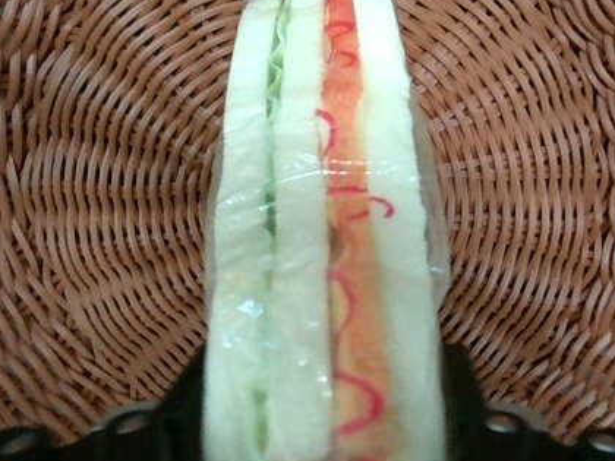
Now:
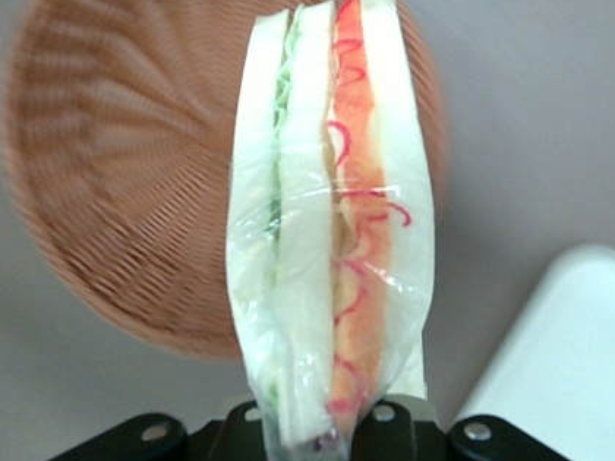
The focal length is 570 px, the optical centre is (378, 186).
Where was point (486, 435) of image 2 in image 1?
on the gripper
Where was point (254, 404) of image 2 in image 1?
on the gripper
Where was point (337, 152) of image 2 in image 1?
moved
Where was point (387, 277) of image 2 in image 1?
moved
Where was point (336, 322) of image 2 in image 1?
moved
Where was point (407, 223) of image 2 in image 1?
moved
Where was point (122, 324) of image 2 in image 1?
out of view
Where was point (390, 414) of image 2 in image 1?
on the gripper
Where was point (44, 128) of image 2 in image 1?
out of view
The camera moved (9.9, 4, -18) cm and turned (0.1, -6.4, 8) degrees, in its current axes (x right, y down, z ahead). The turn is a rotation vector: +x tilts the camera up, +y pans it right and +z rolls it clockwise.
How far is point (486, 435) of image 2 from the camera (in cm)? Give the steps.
Match in image 1: it moves with the camera, so can't triangulate
Depth ≈ 10.6 cm
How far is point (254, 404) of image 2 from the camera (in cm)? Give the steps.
Match in image 1: it moves with the camera, so can't triangulate
Depth ≈ 11.8 cm
